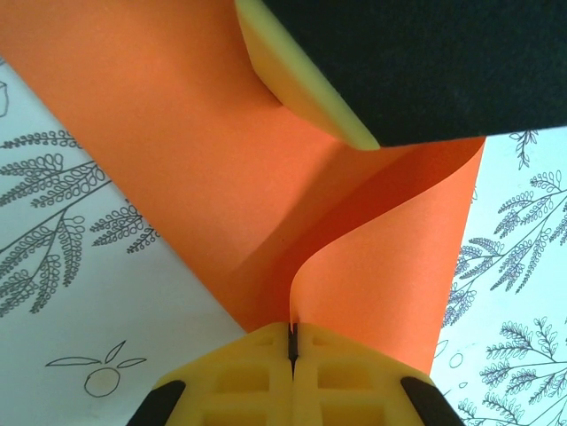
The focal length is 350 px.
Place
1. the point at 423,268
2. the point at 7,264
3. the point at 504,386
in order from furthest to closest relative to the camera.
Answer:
the point at 504,386, the point at 423,268, the point at 7,264

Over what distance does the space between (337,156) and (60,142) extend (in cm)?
7.0

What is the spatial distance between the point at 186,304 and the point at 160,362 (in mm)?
17

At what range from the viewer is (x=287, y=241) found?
0.099m

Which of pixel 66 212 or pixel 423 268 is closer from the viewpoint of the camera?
pixel 66 212

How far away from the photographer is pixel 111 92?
0.262 feet

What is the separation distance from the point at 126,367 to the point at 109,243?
0.034m

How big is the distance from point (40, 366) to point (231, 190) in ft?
0.211

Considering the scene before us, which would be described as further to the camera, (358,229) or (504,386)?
(504,386)

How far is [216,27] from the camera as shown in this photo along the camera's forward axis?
8.5 centimetres

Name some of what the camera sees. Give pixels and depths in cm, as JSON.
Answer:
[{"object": "paper", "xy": [195, 177], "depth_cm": 8.9}]

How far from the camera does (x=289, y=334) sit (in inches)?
3.26

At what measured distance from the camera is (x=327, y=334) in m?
0.082

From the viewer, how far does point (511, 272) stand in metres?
0.133

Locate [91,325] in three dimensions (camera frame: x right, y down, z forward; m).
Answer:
(-0.050, 0.028, 0.087)

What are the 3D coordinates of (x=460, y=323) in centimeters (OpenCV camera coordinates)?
(6.5, 4.1, 12.8)

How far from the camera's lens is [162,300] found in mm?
92

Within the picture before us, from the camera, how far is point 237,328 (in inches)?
3.93
